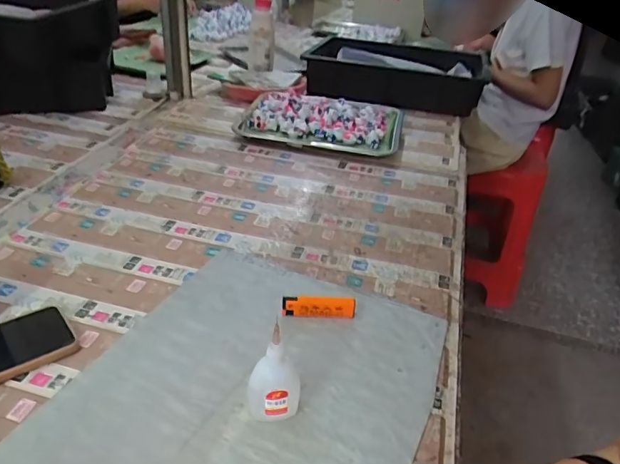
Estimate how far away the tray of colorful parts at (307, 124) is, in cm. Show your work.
Endpoints: (243, 113), (401, 135)
Physical span: about 31.2 cm
Span in pixels = sqrt((401 - 243)^2 + (135 - 113)^2) = 160 px
Focal length: about 470 px
Depth = focal length * physical span / span in pixels = 470 * 31.2 / 160 = 91.7 cm
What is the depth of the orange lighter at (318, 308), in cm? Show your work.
Endpoints: (281, 305), (355, 308)
Physical span: about 8.2 cm
Span in pixels = sqrt((355 - 281)^2 + (308 - 305)^2) = 74 px
Depth = focal length * physical span / span in pixels = 470 * 8.2 / 74 = 52.1 cm
